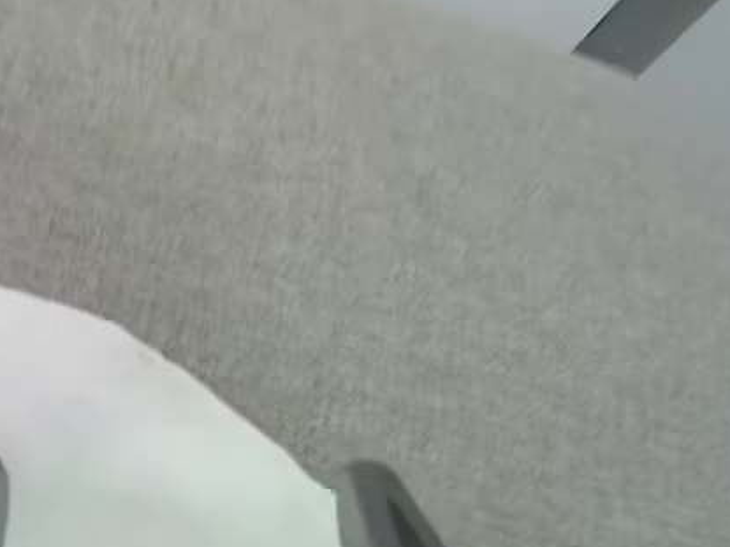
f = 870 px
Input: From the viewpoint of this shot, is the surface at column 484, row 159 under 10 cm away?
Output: No
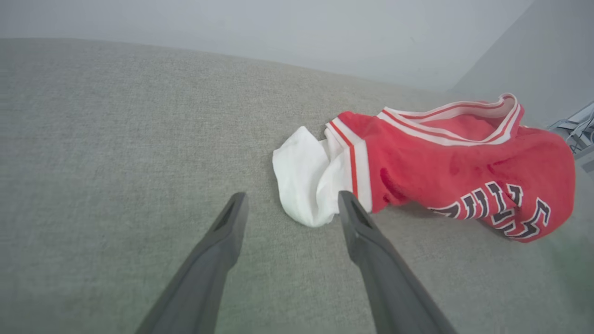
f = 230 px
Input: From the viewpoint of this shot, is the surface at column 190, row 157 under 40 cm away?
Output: Yes
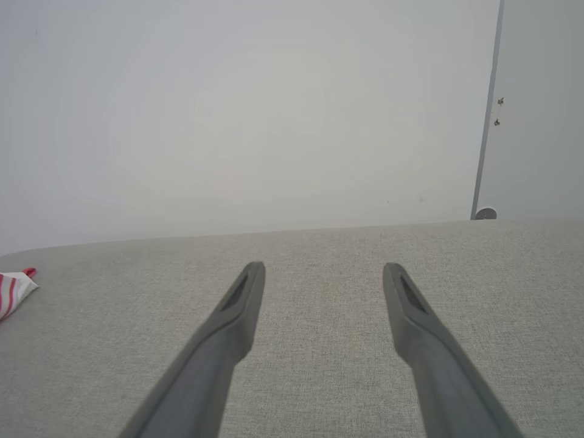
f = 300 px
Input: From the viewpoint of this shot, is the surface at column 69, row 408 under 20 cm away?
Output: No
